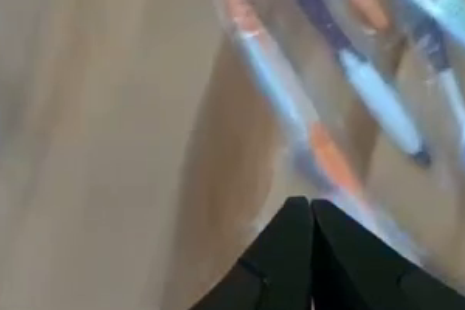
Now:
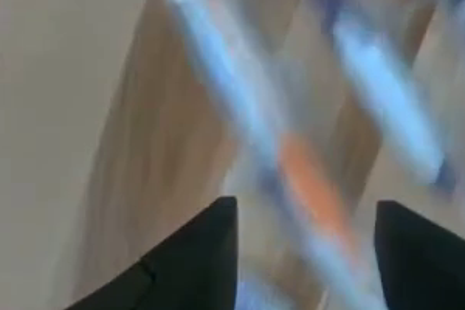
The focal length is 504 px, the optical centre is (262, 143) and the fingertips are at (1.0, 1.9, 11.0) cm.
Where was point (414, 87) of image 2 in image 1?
[397, 93]
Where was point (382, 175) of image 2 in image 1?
[380, 155]
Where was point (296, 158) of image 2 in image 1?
[322, 142]
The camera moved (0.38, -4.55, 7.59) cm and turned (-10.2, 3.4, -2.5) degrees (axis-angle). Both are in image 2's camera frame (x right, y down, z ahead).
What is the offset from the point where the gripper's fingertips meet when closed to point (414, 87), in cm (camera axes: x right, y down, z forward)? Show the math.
Same point in image 1: (397, 93)
Lens distortion: small
With the camera's turn undone = (397, 93) rotated by (10.2, -3.4, 2.5) degrees = (373, 7)
Shift in y = 7 - 87 = -80 px
Pixels from centre = 7 - 143 = -136 px
Depth = (focal length · move down - pixels from centre · move ahead) / shift = (504 · (-4.55) - (-136) · 7.59) / (-80) = (-2293.2 - (-1032.24)) / (-80) = -1260.96 / (-80) = 15.8 cm
Right of the camera = (x - centre x) · depth / focal length = (414 - 262) · 15.8 / 504 = 4.8 cm
Down from the camera = (y - centre y) · depth / focal length = (87 - 143) · 15.8 / 504 = -1.8 cm
From the fingertips = (right, down, depth) - fingertips = (4.8, -1.8, 15.8) - (1.0, 1.9, 11.0) = (3.8, -3.7, 4.8) cm
Between the fingers? no
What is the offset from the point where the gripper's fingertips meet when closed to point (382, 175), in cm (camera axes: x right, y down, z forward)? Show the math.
Same point in image 1: (380, 155)
Lens distortion: small
With the camera's turn undone = (380, 155) rotated by (10.2, -3.4, 2.5) degrees = (351, 70)
Shift in y = 70 - 175 = -105 px
Pixels from centre = 70 - 143 = -73 px
Depth = (focal length · move down - pixels from centre · move ahead) / shift = (504 · (-4.55) - (-73) · 7.59) / (-105) = (-2293.2 - (-554.07)) / (-105) = -1739.13 / (-105) = 16.6 cm
Right of the camera = (x - centre x) · depth / focal length = (382 - 262) · 16.6 / 504 = 4.0 cm
Down from the camera = (y - centre y) · depth / focal length = (175 - 143) · 16.6 / 504 = 1.1 cm
From the fingertips = (right, down, depth) - fingertips = (4.0, 1.1, 16.6) - (1.0, 1.9, 11.0) = (3.0, -0.8, 5.6) cm
Between the fingers? no
